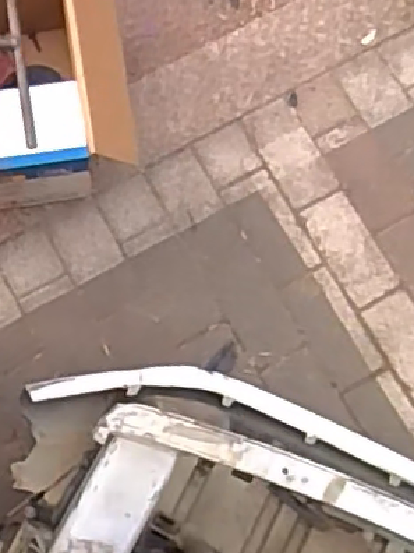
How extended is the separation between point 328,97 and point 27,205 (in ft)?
1.877

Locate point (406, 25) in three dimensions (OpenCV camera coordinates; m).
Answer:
(0.364, -0.462, 1.499)

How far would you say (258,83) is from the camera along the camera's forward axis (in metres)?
1.452

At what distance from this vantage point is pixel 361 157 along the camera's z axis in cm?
144.7

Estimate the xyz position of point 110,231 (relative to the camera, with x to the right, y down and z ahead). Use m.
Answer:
(-0.165, -0.078, 1.367)

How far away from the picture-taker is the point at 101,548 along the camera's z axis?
0.831 m

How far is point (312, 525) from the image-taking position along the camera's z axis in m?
1.207

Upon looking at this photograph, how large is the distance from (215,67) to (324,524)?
2.556ft

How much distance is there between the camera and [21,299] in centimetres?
132.6

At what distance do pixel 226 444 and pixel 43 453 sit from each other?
40.8 centimetres

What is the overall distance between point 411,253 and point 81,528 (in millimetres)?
835

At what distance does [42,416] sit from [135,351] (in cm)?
22.4

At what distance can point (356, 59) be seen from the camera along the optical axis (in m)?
1.480

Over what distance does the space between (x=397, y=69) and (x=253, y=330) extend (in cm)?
54.5

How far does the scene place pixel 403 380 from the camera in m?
1.397

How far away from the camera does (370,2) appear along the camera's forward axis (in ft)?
4.921

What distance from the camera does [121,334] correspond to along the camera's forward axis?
1.345 m

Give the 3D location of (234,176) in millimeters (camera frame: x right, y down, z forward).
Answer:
(47, -175, 1412)
